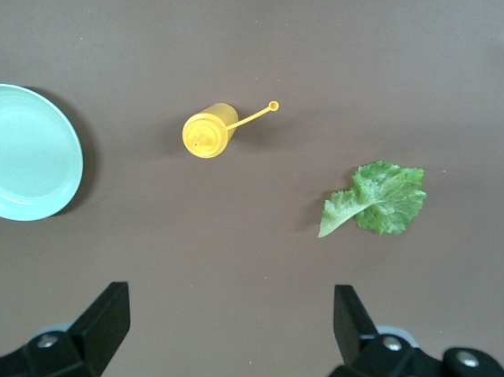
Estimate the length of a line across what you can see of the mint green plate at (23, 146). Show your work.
Real span ~ 19.3 cm
Edge pixels: (24, 88), (24, 220)
Span in pixels = 220 - 88 = 132 px
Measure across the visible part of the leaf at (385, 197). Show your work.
Real span ~ 14.3 cm
Edge pixels: (328, 200), (426, 196)
Span in pixels = sqrt((426 - 328)**2 + (200 - 196)**2) = 98 px
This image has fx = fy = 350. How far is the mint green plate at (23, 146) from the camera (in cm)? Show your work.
Depth = focal length * real span / span in pixels = 350 * 19.3 / 132 = 51.2 cm
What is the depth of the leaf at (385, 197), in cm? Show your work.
Depth = focal length * real span / span in pixels = 350 * 14.3 / 98 = 51.1 cm
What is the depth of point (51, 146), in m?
0.501
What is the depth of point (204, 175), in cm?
51.6
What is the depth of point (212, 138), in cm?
35.0
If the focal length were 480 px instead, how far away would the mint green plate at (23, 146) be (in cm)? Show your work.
Depth = focal length * real span / span in pixels = 480 * 19.3 / 132 = 70.2 cm
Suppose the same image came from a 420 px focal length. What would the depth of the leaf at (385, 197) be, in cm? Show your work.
Depth = focal length * real span / span in pixels = 420 * 14.3 / 98 = 61.3 cm
